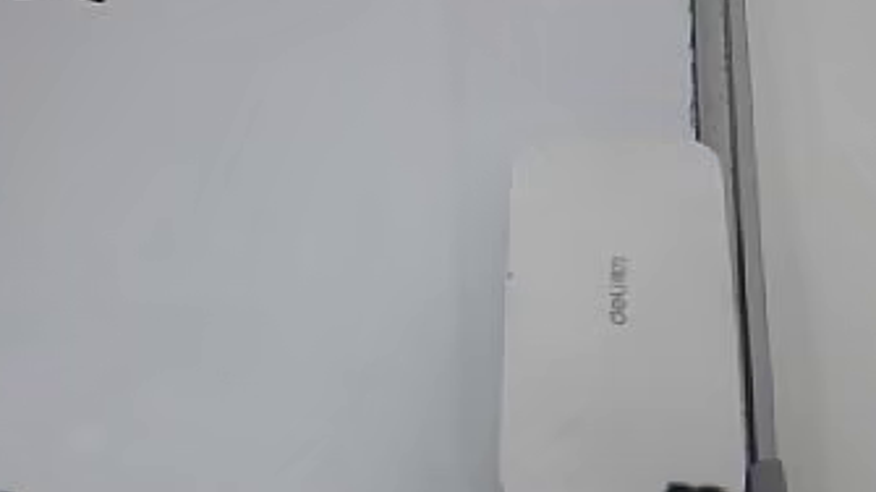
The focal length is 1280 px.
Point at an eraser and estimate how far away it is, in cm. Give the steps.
Pixel: (618, 341)
Edges: (503, 340), (738, 340)
Apparent size = 738 − 503 = 235 px
Physical size ≈ 6.3 cm
Distance = focal length × physical size / apparent size = 1280 × 6.3 / 235 = 34.3 cm
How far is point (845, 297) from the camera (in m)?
0.393
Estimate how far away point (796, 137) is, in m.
0.431
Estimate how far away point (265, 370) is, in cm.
39.6
